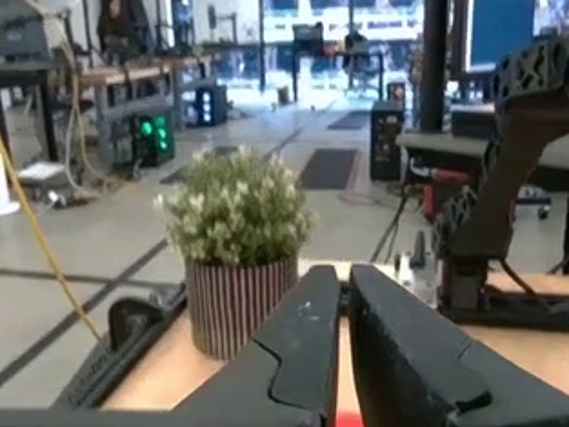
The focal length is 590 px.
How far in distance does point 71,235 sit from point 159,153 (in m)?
1.788

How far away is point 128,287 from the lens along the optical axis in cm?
295.7

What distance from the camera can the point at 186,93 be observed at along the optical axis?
596.7 centimetres

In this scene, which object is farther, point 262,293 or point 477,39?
point 477,39

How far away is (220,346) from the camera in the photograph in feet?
2.229

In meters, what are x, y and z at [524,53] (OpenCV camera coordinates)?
(0.187, -0.125, 0.454)

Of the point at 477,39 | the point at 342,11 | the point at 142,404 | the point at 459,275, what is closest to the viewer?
the point at 142,404

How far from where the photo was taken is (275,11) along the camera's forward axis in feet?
19.594

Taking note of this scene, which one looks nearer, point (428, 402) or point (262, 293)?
point (428, 402)

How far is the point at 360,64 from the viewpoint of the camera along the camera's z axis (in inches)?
233.11

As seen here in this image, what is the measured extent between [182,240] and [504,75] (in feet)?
1.200

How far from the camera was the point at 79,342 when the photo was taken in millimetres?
2464

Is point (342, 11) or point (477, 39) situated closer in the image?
point (477, 39)

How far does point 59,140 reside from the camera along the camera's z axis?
199.65 inches

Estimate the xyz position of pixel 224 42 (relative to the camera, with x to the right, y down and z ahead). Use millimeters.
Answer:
(-613, -1739, 5937)

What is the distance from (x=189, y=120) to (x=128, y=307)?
5442 mm

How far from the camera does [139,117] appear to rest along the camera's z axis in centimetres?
528.4

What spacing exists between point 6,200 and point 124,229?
112.4 centimetres

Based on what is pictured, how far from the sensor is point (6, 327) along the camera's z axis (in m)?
2.591

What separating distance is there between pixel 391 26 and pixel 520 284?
5.496 metres

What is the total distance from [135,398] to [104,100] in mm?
4803

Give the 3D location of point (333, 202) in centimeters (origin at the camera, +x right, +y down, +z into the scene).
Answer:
(33.3, -7.7, 404.2)

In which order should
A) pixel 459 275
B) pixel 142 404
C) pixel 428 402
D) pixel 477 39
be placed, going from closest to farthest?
pixel 428 402, pixel 142 404, pixel 459 275, pixel 477 39
